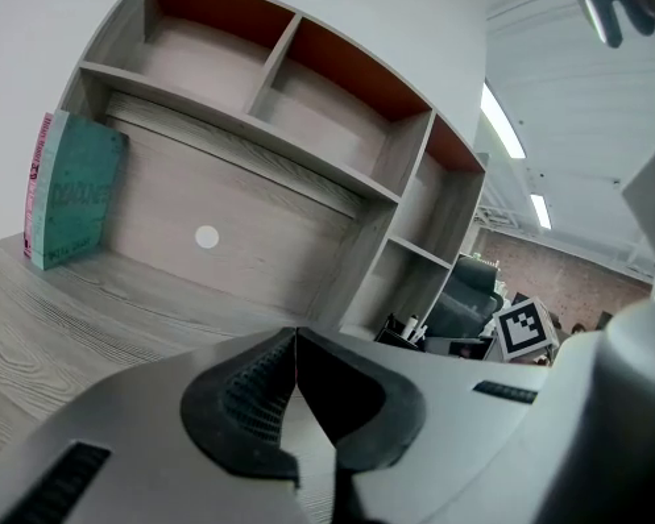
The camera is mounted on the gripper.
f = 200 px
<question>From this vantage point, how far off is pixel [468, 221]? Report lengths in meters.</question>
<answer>0.470</answer>
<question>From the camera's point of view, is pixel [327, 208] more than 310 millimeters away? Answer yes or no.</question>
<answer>yes</answer>
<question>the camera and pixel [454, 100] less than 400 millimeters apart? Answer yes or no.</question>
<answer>no</answer>
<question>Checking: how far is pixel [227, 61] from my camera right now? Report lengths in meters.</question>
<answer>0.241</answer>
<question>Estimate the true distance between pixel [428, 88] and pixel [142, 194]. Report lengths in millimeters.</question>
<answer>784</answer>
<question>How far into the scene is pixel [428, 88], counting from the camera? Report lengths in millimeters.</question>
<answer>428</answer>
